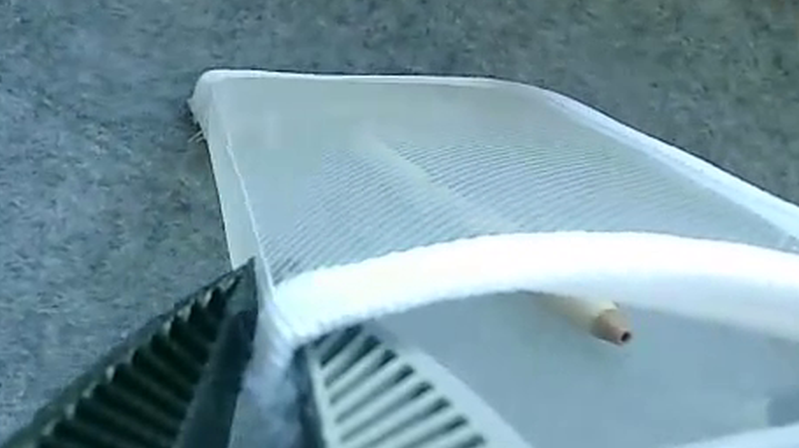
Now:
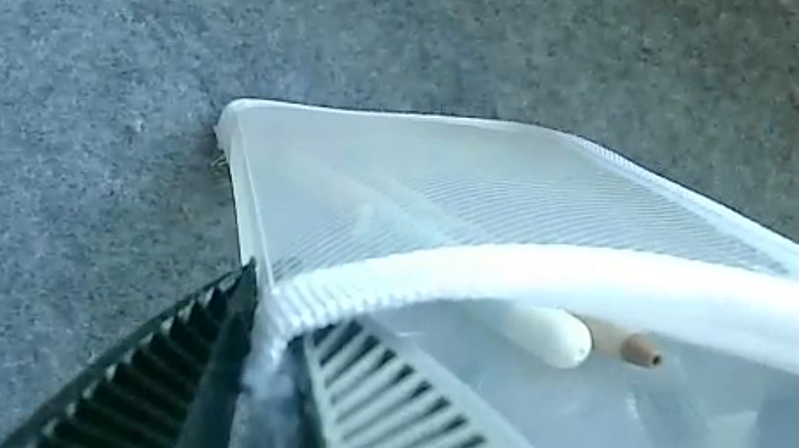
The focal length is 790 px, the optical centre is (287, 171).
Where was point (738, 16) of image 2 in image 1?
out of view
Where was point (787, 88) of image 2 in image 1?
out of view
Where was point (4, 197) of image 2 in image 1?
out of view
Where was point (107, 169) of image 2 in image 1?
out of view
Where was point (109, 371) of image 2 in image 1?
on the gripper
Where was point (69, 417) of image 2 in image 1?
on the gripper
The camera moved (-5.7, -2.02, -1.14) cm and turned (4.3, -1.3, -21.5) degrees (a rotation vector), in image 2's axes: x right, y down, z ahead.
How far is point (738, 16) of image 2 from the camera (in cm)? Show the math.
In image 1: out of view, so can't triangulate
Depth ≈ 40.2 cm
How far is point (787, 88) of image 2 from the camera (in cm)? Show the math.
In image 1: out of view, so can't triangulate
Depth ≈ 39.5 cm
